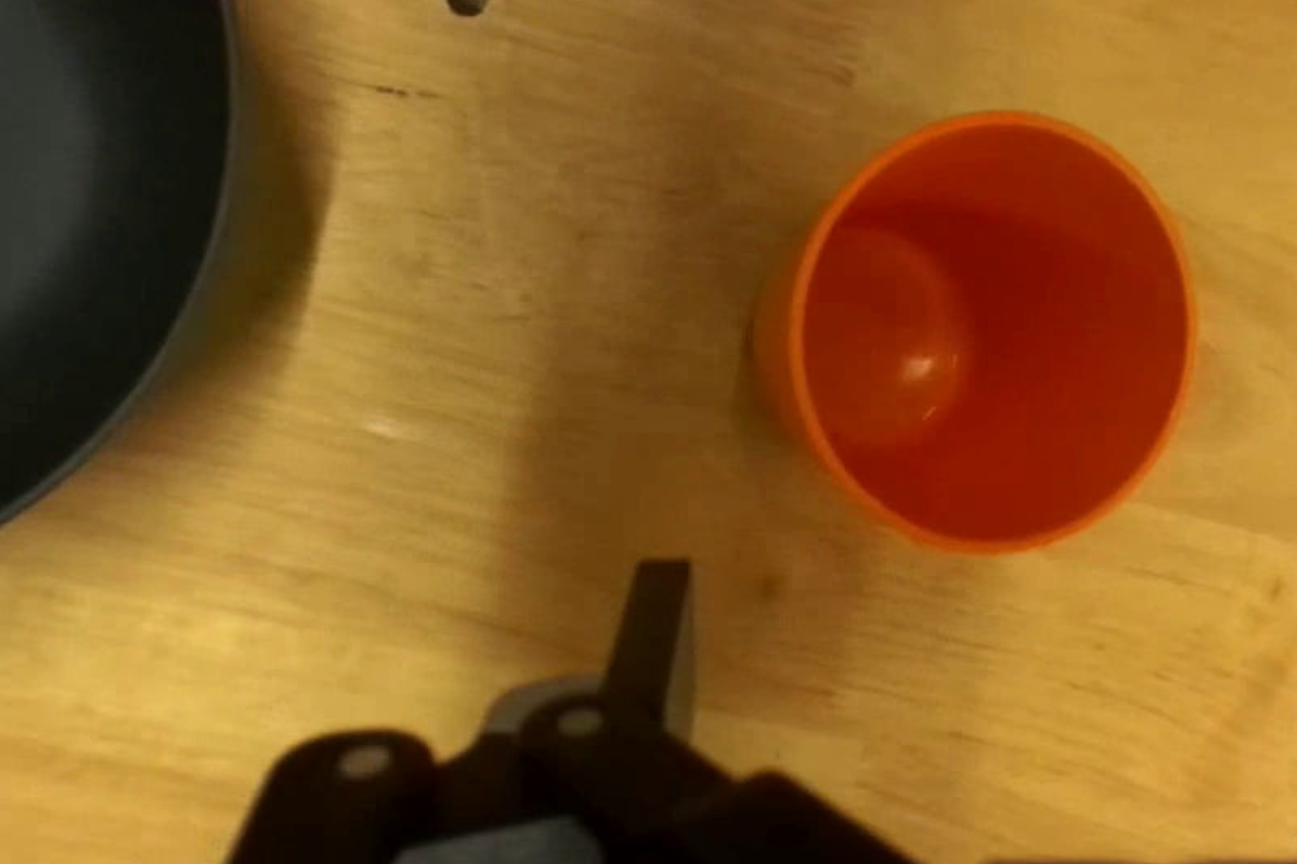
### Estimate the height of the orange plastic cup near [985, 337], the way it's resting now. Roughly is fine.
As it sits, the orange plastic cup near [985, 337] is 9 centimeters tall.

